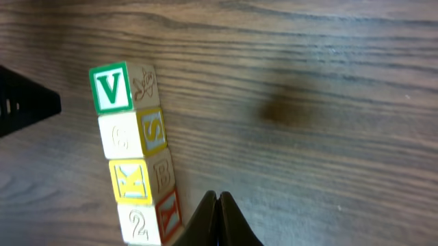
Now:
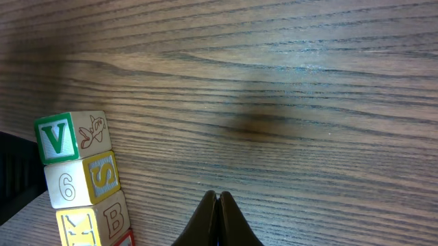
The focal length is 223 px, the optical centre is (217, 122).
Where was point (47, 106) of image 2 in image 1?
[97, 60]
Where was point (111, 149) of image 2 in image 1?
[160, 105]
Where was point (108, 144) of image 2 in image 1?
[157, 100]
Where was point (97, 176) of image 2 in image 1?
[148, 130]
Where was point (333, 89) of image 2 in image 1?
[420, 45]
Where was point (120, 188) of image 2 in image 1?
[167, 146]
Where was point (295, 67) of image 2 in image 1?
[375, 18]
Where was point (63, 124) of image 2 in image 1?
[118, 73]
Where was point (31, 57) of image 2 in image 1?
[83, 9]
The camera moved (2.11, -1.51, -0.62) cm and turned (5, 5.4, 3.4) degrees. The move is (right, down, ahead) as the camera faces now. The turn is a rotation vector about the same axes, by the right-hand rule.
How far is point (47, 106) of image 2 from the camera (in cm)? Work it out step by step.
Match in image 1: (97, 60)
Lens distortion: small
Corrected for the turn = (97, 60) rotated by (-5, -5.4, -3.4) degrees = (68, 86)
Parallax in x = 68 - 47 = 21 px
Pixels from centre = 68 - 217 = -149 px
Depth = (focal length * move right - pixels from centre * move ahead) / parallax = (223 * 2.11 - (-149) * (-0.62)) / 21 = (470.53 - 92.38) / 21 = 378.15 / 21 = 18.0 cm
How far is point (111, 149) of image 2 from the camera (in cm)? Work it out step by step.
Match in image 1: (160, 105)
Lens distortion: small
Corrected for the turn = (160, 105) rotated by (-5, -5.4, -3.4) degrees = (137, 128)
Parallax in x = 137 - 111 = 26 px
Pixels from centre = 137 - 217 = -80 px
Depth = (focal length * move right - pixels from centre * move ahead) / parallax = (223 * 2.11 - (-80) * (-0.62)) / 26 = (470.53 - 49.6) / 26 = 420.93 / 26 = 16.2 cm
